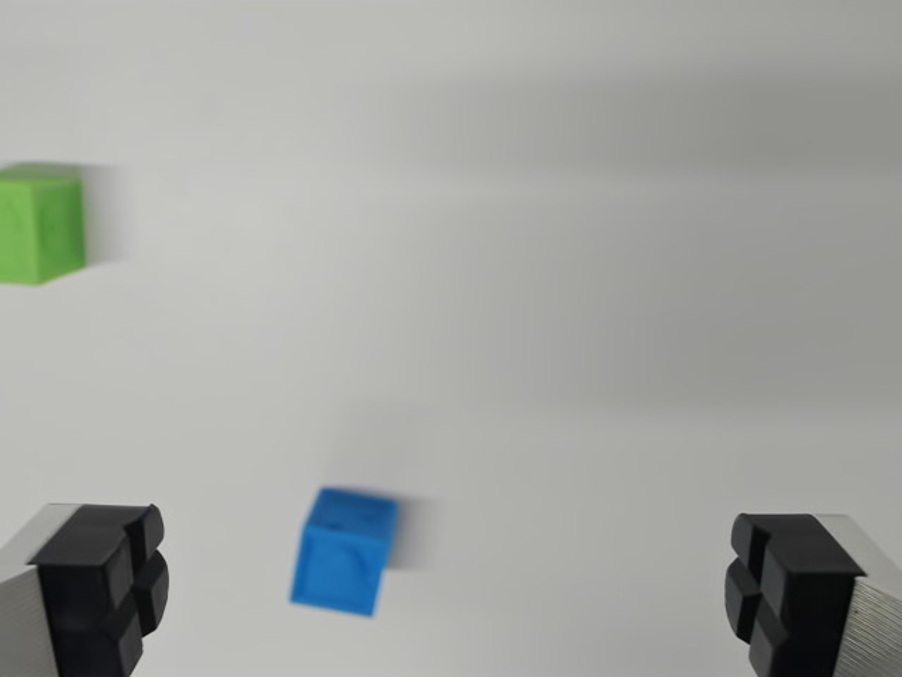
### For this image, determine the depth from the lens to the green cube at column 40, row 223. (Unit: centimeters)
Estimated at 39.0 cm.

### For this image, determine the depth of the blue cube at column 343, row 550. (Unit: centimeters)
Estimated at 43.7 cm.

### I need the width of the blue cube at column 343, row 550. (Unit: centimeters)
About 5.4 cm, judging by the image.

